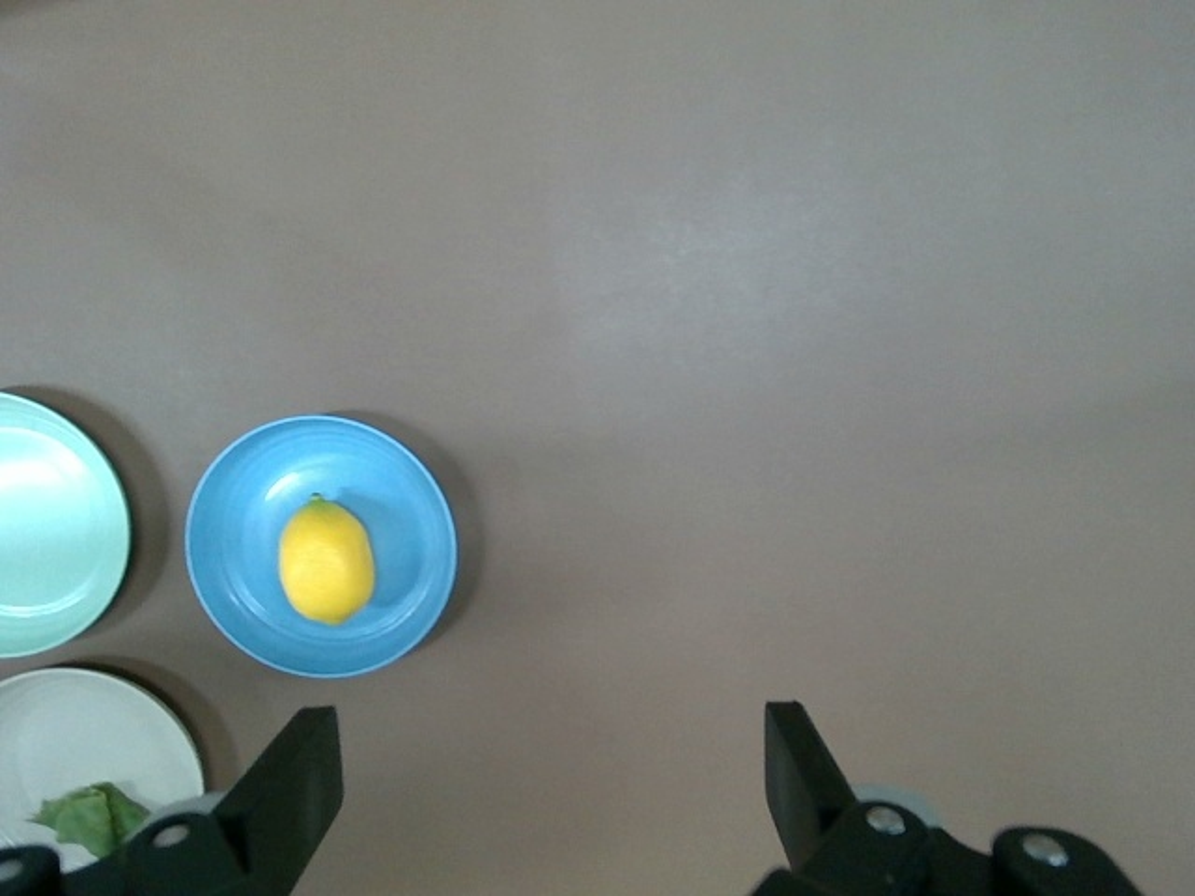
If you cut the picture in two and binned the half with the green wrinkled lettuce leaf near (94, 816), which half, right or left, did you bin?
left
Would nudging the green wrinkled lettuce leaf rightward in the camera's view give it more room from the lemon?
no
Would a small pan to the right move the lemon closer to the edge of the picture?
yes
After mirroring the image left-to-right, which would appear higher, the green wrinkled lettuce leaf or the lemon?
the lemon
